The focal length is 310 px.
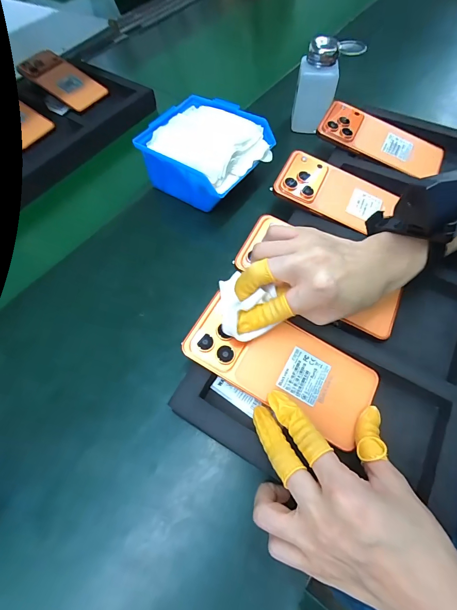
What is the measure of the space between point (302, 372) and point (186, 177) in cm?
25.2

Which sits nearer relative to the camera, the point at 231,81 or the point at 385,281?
the point at 385,281

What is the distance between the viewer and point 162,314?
1.077ft

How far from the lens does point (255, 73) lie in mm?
1364

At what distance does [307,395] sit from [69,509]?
0.711 ft

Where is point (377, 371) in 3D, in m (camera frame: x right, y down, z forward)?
(0.132, 0.059, 0.271)

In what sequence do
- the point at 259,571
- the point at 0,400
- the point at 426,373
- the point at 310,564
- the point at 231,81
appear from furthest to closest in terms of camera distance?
the point at 231,81 > the point at 0,400 > the point at 426,373 > the point at 259,571 > the point at 310,564

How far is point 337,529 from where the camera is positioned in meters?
0.183

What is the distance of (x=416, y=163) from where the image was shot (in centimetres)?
41.3

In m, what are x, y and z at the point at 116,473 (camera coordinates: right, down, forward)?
(-0.095, 0.144, 0.262)

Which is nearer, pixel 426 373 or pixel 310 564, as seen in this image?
pixel 310 564

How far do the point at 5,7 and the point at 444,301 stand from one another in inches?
43.38

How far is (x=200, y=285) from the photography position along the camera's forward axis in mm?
343

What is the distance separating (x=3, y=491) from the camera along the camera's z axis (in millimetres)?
257

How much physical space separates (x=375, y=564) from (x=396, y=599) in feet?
0.066

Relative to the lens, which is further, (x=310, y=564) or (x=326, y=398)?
(x=326, y=398)

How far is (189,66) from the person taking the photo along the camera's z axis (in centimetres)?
121.9

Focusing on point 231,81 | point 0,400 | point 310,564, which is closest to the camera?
point 310,564

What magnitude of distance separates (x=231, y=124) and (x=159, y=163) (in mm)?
108

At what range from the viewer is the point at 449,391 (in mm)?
251

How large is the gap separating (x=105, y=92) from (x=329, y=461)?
2.087 ft

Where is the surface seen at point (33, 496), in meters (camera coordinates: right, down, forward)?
(-0.163, 0.159, 0.255)

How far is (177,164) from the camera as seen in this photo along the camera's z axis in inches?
13.73
